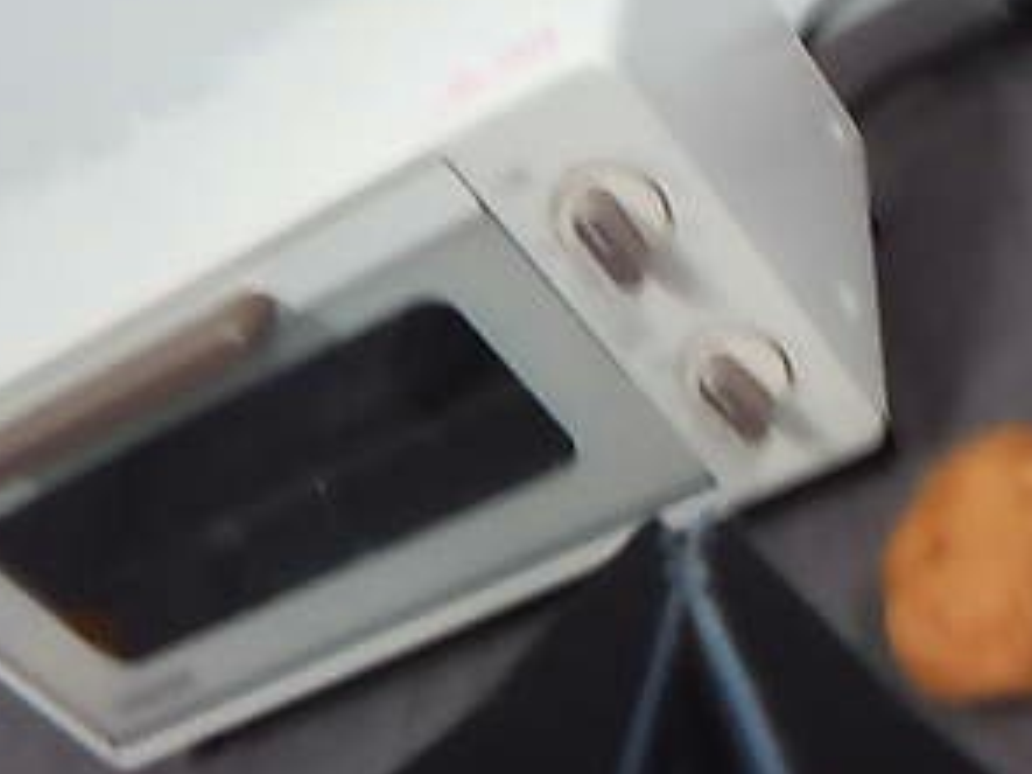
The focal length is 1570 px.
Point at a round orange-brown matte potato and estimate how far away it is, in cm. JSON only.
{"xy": [1002, 558], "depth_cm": 43.5}
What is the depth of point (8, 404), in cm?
53.7
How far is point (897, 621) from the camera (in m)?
0.443
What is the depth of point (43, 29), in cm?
85.7
